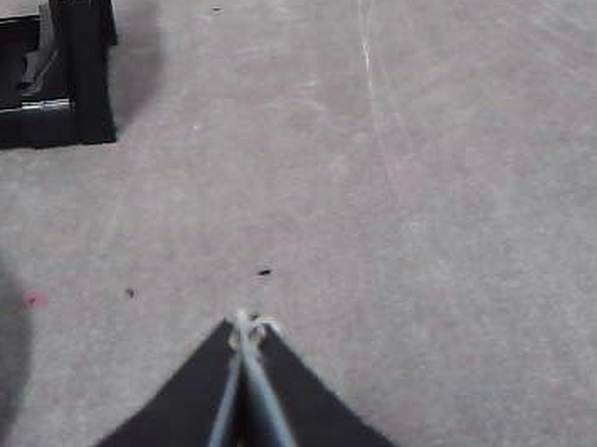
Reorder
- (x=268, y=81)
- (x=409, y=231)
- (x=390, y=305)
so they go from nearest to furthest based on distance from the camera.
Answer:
1. (x=390, y=305)
2. (x=409, y=231)
3. (x=268, y=81)

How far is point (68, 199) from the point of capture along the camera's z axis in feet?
1.09

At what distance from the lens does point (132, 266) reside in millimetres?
300

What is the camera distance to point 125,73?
41.9 centimetres

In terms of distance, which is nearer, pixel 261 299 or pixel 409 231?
pixel 261 299

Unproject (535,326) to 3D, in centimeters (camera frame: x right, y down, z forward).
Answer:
(8.3, 3.6, 27.4)

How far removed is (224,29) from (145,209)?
0.570 feet

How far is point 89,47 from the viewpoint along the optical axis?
33.7 cm

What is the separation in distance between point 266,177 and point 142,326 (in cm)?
9.8

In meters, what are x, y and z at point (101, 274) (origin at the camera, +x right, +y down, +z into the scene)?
(-0.078, 0.020, 0.296)

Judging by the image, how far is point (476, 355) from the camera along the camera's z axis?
0.870 ft

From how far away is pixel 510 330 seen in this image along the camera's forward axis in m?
0.27

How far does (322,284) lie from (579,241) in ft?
0.34

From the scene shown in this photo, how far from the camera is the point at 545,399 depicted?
0.826 ft

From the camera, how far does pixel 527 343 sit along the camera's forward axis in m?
0.27

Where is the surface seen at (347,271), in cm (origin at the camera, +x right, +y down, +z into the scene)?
(1.9, 1.8, 29.6)

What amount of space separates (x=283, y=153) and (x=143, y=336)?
0.12 metres

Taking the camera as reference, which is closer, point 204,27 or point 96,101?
point 96,101

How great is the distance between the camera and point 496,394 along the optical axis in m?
0.25

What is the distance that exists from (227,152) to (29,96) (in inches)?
3.89

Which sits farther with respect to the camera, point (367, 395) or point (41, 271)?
point (41, 271)

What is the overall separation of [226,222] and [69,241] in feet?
0.22

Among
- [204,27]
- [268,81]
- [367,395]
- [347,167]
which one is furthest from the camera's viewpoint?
[204,27]
